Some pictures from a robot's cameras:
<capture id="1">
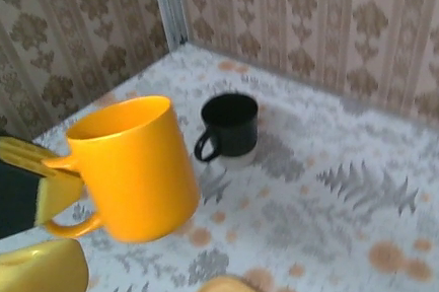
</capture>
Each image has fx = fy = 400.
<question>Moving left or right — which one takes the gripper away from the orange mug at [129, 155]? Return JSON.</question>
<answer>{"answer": "right"}</answer>
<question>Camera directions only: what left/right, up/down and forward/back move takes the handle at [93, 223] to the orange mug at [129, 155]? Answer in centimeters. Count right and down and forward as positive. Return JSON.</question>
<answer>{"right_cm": 3.9, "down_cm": -5.6, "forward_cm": -3.0}</answer>
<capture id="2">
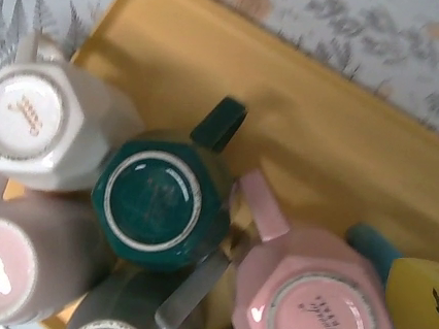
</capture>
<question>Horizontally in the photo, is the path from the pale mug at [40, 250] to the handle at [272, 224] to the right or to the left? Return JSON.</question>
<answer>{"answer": "right"}</answer>
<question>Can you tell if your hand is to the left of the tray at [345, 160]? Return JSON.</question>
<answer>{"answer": true}</answer>
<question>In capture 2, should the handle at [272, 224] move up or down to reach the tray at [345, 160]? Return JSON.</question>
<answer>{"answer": "up"}</answer>
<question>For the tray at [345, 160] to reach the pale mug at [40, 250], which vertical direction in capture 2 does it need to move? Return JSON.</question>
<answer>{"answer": "down"}</answer>
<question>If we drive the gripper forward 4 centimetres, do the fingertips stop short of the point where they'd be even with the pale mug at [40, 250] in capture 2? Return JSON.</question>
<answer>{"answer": true}</answer>
